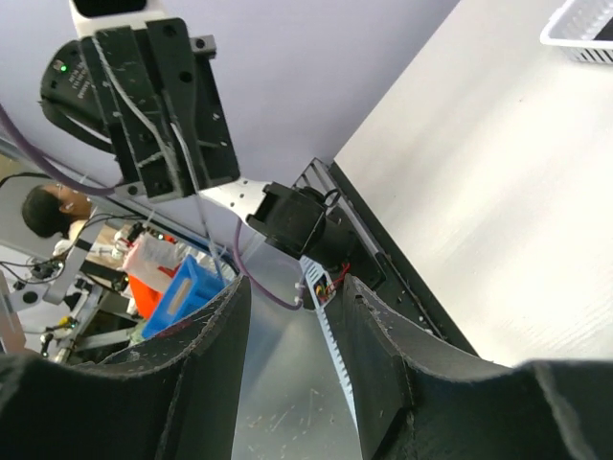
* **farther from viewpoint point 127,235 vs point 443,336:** point 127,235
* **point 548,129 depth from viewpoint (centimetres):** 37.8
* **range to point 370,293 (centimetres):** 12.3
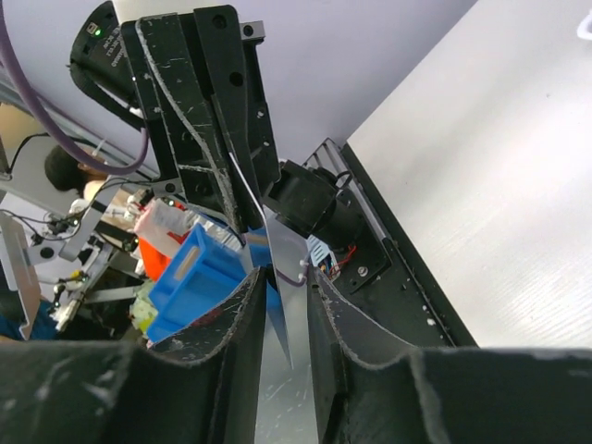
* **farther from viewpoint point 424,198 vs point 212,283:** point 212,283
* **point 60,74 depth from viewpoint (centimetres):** 62.6
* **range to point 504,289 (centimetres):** 33.2
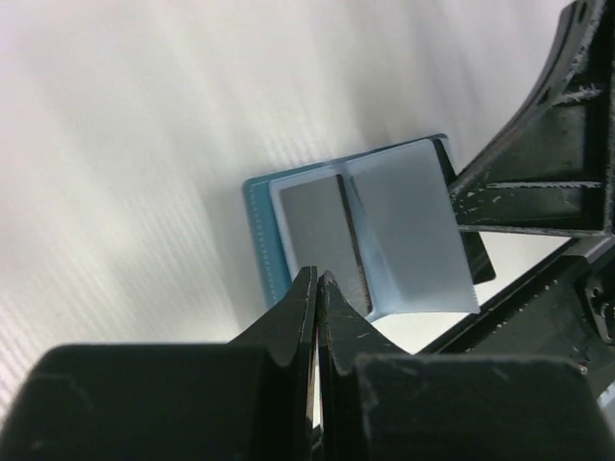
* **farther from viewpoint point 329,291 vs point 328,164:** point 328,164
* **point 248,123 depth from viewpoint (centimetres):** 21.0
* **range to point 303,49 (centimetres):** 22.0
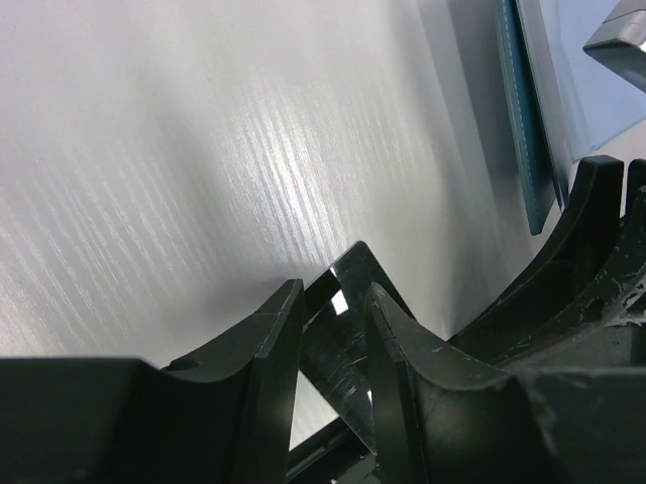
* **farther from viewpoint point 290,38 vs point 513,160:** point 513,160
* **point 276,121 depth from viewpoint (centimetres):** 14.1
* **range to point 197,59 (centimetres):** 12.7
